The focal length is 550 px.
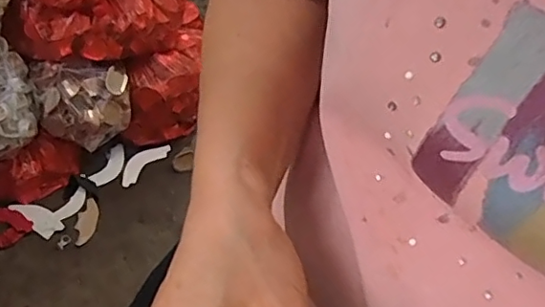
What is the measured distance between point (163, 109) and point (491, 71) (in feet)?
3.17

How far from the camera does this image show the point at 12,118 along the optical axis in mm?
961

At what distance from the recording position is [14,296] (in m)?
0.94

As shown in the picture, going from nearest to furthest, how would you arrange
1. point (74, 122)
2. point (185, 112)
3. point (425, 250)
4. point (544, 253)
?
point (544, 253) → point (425, 250) → point (74, 122) → point (185, 112)

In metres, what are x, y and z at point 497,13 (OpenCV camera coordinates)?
(0.067, -0.044, 0.194)

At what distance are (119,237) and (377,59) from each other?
0.92m

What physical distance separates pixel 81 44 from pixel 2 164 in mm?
286

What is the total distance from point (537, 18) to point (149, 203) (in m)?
0.99

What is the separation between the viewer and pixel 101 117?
3.371 ft

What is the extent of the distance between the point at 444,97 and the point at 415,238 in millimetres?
66

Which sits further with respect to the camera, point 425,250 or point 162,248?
point 162,248

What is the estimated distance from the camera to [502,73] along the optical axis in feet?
0.65

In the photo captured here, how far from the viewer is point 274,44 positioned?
0.30m

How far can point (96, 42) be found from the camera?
1.00m

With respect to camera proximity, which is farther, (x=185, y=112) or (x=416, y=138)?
(x=185, y=112)

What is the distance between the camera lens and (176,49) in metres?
1.16

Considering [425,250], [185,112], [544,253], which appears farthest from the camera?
[185,112]

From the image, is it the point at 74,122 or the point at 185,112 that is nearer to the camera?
the point at 74,122

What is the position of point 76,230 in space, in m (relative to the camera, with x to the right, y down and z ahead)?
(-0.390, 0.155, 1.043)

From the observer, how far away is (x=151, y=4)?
1075mm

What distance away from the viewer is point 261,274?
21.3cm

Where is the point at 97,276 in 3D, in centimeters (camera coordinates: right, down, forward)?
(-33.0, 23.3, 98.9)

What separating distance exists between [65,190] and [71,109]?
181mm
